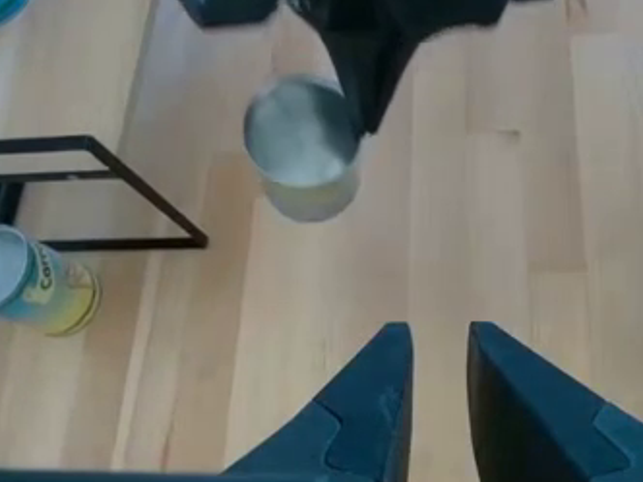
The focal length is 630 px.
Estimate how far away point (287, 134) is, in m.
0.34
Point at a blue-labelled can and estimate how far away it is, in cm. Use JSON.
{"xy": [12, 281], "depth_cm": 46.5}
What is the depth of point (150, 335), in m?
0.53
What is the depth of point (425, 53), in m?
0.59
